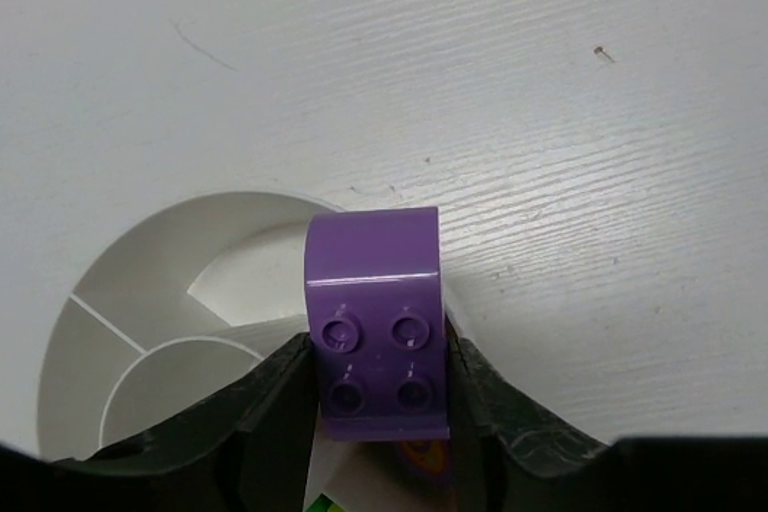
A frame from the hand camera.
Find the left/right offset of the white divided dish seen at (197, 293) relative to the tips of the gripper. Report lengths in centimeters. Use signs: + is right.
-8.7
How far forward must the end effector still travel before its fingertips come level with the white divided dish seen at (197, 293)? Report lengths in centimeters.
7.5
